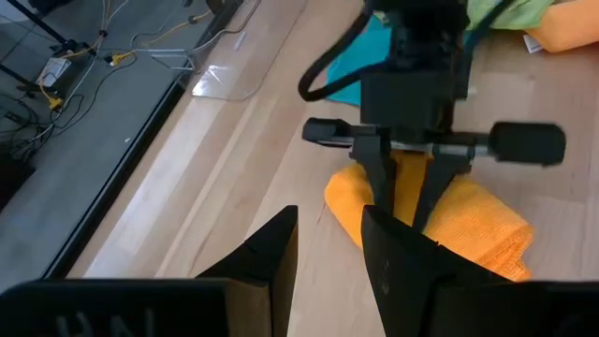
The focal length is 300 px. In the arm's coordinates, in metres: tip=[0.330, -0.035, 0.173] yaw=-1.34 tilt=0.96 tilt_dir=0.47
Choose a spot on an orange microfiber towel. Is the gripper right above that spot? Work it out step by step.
Orange microfiber towel: at (474, 225)
Spot straight below the gripper: (384, 306)
Gap right in the image: about 0.081 m
Gap up in the image: about 0.051 m
Image right, in the arm's axes = (cos(yaw), sin(yaw)) = (cos(-1.34), sin(-1.34)) = (0.229, -0.973)
Image up, in the arm's axes = (-sin(yaw), cos(yaw)) = (0.973, 0.229)
Move = gap right * image right + gap up * image up = 0.081 * (0.229, -0.973) + 0.051 * (0.973, 0.229) = (0.068, -0.067) m
Goal = tip + move = (0.330, -0.035) + (0.068, -0.067) = (0.398, -0.102) m
Length of the move = sqrt(0.068^2 + (-0.067)^2) = 0.095 m
Lined up (within 0.02 m)? 0.095 >= 0.02, so no
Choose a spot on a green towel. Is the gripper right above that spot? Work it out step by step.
Green towel: at (520, 18)
Spot straight below the gripper: (384, 306)
Gap right in the image: about 0.177 m
Gap up in the image: about 0.252 m
Image right, in the arm's axes = (cos(yaw), sin(yaw)) = (cos(-1.34), sin(-1.34)) = (0.229, -0.973)
Image up, in the arm's axes = (-sin(yaw), cos(yaw)) = (0.973, 0.229)
Move = gap right * image right + gap up * image up = 0.177 * (0.229, -0.973) + 0.252 * (0.973, 0.229) = (0.286, -0.115) m
Goal = tip + move = (0.330, -0.035) + (0.286, -0.115) = (0.616, -0.150) m
Length of the move = sqrt(0.286^2 + (-0.115)^2) = 0.308 m
Lined up (within 0.02 m)? 0.308 >= 0.02, so no
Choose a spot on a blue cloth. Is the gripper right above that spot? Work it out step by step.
Blue cloth: at (367, 51)
Spot straight below the gripper: (384, 306)
Gap right in the image: about 0.024 m (measured in the arm's xy plane; from this camera angle, the point appears left of the landing spot)
Gap up in the image: about 0.283 m
Image right, in the arm's axes = (cos(yaw), sin(yaw)) = (cos(-1.34), sin(-1.34)) = (0.229, -0.973)
Image up, in the arm's axes = (-sin(yaw), cos(yaw)) = (0.973, 0.229)
Move = gap right * image right + gap up * image up = 0.024 * (0.229, -0.973) + 0.283 * (0.973, 0.229) = (0.281, 0.041) m
Goal = tip + move = (0.330, -0.035) + (0.281, 0.041) = (0.611, 0.006) m
Length of the move = sqrt(0.281^2 + 0.041^2) = 0.284 m
Lined up (within 0.02 m)? 0.284 >= 0.02, so no
